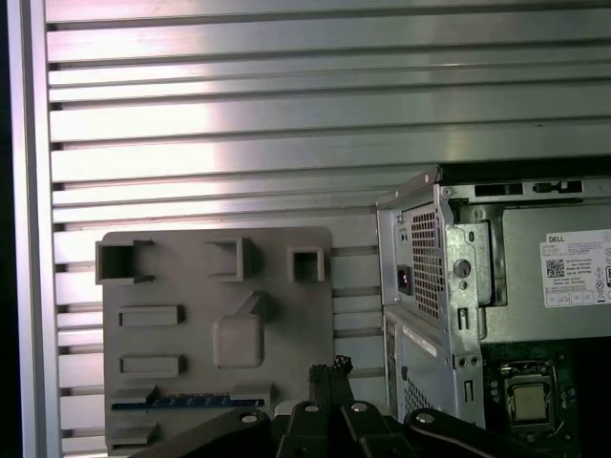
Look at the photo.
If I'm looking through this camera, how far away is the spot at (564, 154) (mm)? 378 mm
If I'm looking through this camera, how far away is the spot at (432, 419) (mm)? 107 mm
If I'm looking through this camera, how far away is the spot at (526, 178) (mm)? 205 mm
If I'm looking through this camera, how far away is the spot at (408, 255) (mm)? 319 mm
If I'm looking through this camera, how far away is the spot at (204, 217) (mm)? 370 mm
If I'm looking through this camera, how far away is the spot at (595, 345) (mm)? 351 mm
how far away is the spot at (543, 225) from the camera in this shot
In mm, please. 214 mm
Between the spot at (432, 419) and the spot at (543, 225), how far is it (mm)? 158 mm
